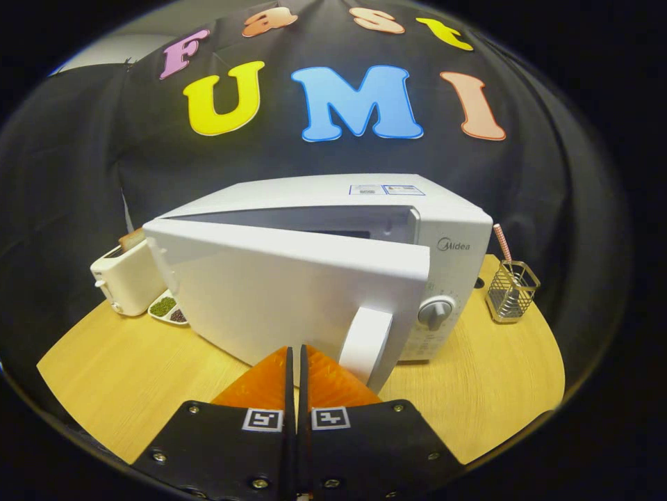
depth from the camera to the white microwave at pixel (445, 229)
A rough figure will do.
Around 0.17m.
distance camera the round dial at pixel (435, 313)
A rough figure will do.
Around 0.21m.
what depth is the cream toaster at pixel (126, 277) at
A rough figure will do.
Around 0.34m.
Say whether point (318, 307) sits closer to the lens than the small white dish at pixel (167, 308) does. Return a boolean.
True
